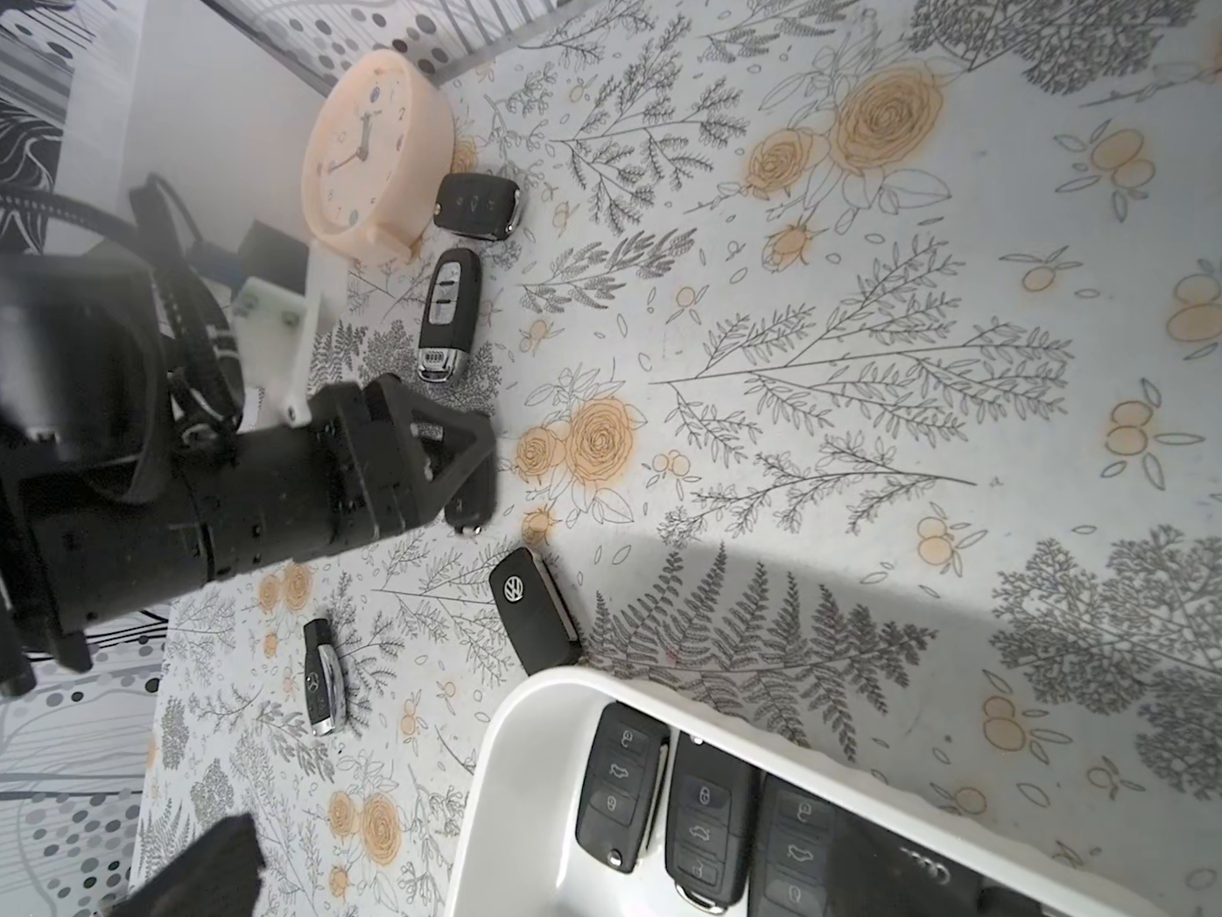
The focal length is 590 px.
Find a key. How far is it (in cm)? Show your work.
Pixel: (628, 745)
Endpoints: (583, 777), (655, 796)
Size in pixels = sqrt((655 - 583)^2 + (796 - 777)^2) = 74 px
Real size: about 3.3 cm
Depth = focal length * real size / size in pixels = 590 * 3.3 / 74 = 26.3 cm
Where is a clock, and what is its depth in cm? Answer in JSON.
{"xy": [383, 139], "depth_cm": 40.3}
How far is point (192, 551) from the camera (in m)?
0.228
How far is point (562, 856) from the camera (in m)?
0.290
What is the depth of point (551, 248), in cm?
34.0
